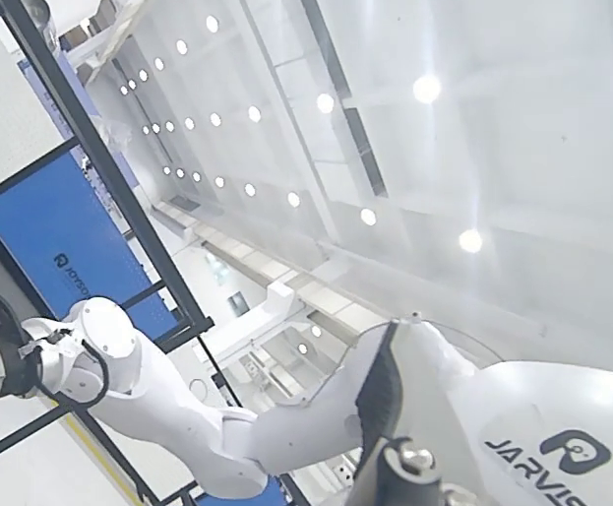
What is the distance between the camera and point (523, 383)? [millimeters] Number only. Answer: 408
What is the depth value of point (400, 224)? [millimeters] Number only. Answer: 5859
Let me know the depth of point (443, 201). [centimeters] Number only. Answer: 552.1
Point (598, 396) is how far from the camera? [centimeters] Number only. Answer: 37.5
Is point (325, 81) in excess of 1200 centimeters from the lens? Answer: no
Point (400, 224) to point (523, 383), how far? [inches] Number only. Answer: 217.8
